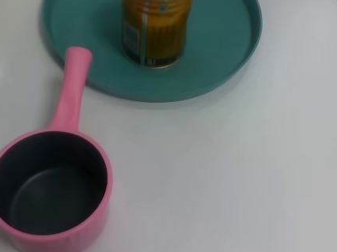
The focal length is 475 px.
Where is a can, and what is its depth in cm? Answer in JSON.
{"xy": [157, 10], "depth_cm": 40.8}
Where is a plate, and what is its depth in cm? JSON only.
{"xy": [77, 4], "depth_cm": 51.4}
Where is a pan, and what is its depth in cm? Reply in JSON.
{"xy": [51, 193], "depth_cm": 38.2}
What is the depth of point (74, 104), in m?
0.372
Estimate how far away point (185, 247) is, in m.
0.369
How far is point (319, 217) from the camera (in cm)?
39.2
